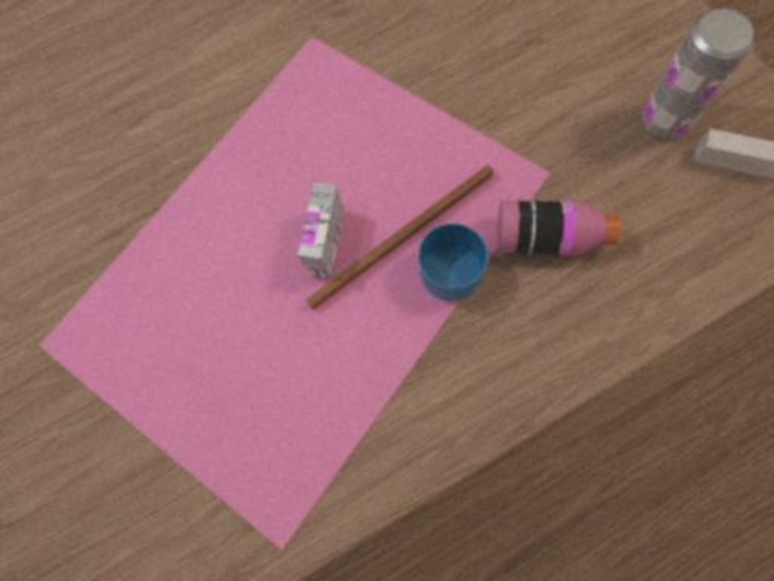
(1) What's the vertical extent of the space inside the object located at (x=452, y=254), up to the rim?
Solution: 5 cm
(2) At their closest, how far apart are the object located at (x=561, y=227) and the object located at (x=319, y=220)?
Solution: 16 cm
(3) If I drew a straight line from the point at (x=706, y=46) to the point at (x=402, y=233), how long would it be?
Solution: 31 cm
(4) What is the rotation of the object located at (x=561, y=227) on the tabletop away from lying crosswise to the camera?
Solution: 4 degrees
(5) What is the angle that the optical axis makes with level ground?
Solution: 72 degrees
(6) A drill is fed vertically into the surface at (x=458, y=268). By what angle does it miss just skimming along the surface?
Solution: 90 degrees
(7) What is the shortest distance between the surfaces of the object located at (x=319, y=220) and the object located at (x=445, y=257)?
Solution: 9 cm
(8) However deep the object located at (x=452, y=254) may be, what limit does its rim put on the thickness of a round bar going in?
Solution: 6 cm
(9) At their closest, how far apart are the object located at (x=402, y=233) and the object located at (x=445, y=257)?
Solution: 2 cm
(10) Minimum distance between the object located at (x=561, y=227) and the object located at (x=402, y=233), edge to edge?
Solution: 4 cm
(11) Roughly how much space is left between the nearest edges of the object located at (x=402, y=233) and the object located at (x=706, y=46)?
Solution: 17 cm
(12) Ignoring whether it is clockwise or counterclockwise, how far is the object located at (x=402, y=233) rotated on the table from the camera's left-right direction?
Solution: 38 degrees
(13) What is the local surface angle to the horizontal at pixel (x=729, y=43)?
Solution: 0 degrees
